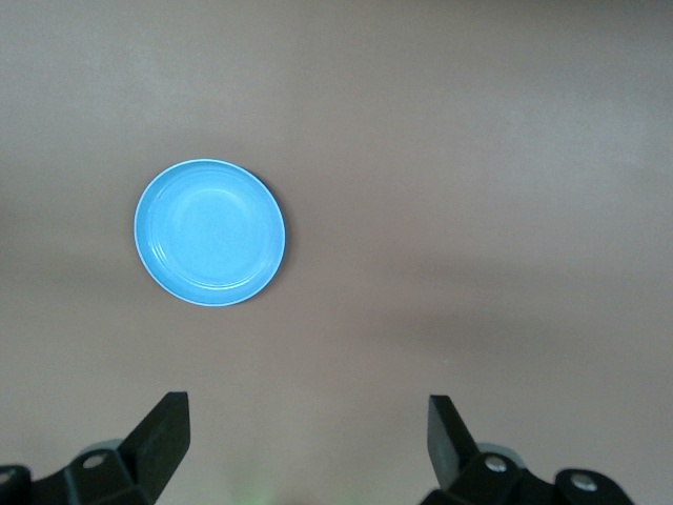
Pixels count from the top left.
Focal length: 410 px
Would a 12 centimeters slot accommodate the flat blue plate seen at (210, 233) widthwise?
No
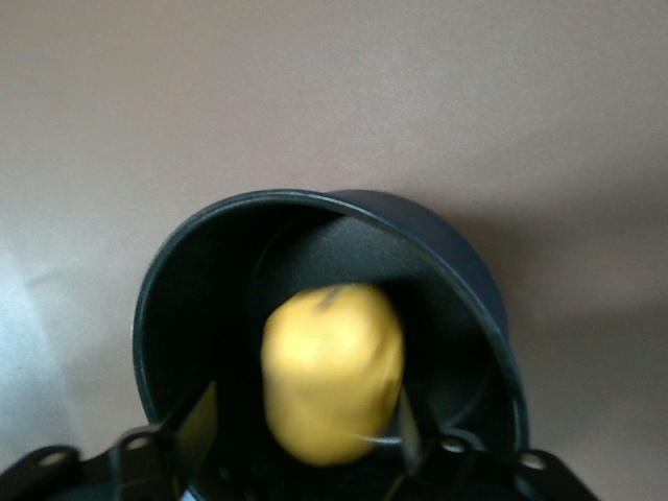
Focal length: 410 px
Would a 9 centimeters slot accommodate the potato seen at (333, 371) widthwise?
Yes
